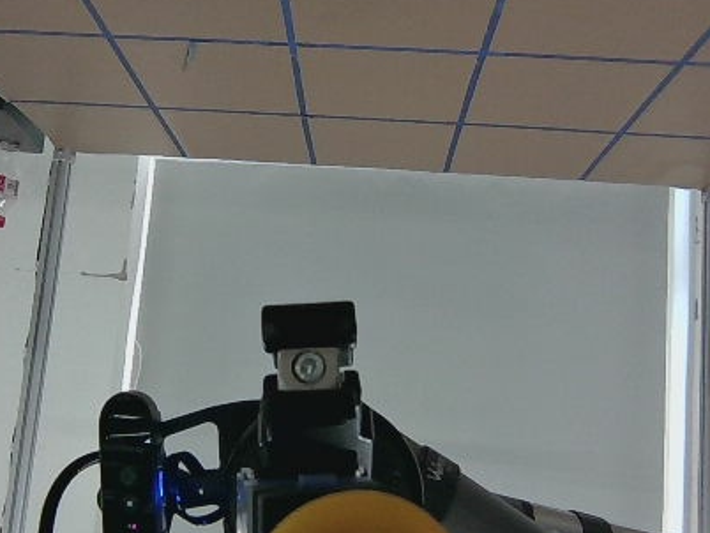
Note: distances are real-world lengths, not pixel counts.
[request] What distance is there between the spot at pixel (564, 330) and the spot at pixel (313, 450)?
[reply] 233 cm
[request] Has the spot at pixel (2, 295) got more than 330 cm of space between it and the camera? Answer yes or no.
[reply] No
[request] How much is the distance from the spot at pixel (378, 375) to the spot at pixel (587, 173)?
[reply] 120 cm
